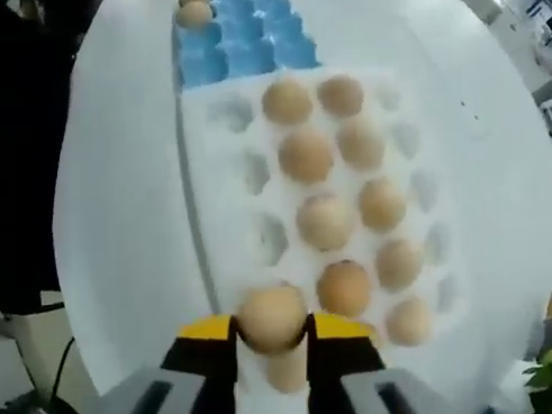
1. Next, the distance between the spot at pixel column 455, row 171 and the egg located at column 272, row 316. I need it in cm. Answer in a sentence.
The estimated distance from the egg located at column 272, row 316 to the spot at pixel column 455, row 171 is 28.0 centimeters.
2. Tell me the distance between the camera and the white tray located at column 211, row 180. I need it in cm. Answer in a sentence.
The white tray located at column 211, row 180 appears at a camera distance of 17.4 centimeters.
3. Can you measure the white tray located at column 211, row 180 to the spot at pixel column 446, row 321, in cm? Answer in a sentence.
The white tray located at column 211, row 180 and the spot at pixel column 446, row 321 are 28.9 centimeters apart.
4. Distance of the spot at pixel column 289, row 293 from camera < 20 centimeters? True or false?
true
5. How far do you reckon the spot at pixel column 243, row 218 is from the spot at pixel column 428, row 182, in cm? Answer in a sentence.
The real-world distance between the spot at pixel column 243, row 218 and the spot at pixel column 428, row 182 is approximately 17.5 centimeters.
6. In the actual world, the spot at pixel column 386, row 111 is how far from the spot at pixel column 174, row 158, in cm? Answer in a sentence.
The segment joining the spot at pixel column 386, row 111 and the spot at pixel column 174, row 158 has a length of 20.9 centimeters.
